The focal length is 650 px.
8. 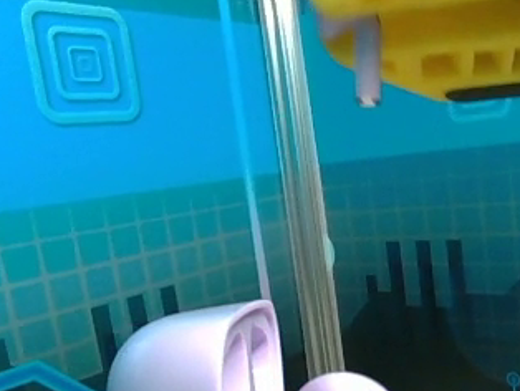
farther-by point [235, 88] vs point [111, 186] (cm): 13.4
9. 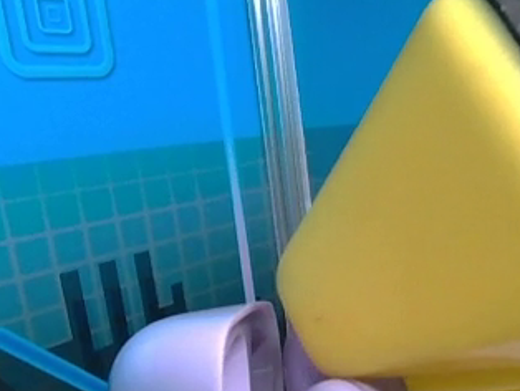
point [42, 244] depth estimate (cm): 63.3
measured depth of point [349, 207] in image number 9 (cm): 6.4
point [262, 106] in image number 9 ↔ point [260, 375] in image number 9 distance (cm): 77.7
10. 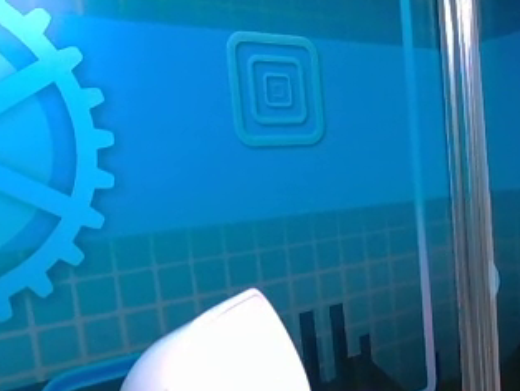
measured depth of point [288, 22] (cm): 71.5
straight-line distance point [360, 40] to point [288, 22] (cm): 10.1
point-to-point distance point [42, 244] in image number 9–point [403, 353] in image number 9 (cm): 61.3
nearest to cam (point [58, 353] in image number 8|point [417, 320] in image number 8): point [58, 353] in image number 8
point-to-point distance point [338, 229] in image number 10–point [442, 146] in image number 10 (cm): 21.1
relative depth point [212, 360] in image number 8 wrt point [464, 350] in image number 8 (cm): -68.7
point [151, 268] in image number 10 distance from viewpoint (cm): 61.1
